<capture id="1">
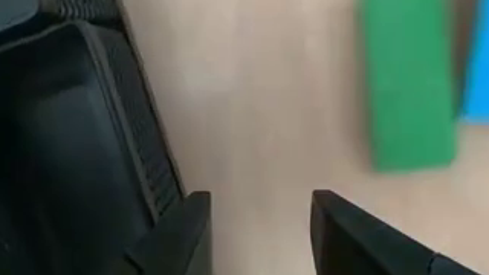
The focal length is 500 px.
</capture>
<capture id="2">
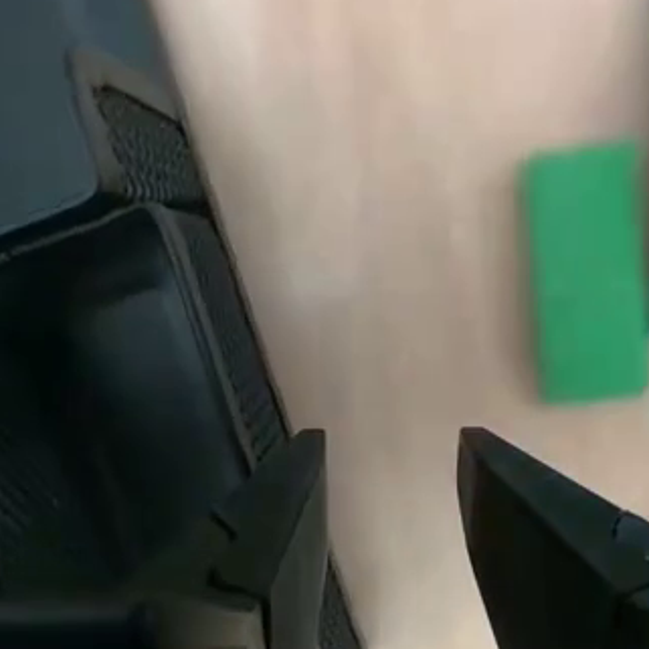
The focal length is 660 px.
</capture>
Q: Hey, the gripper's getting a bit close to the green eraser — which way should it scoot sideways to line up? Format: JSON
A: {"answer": "right"}
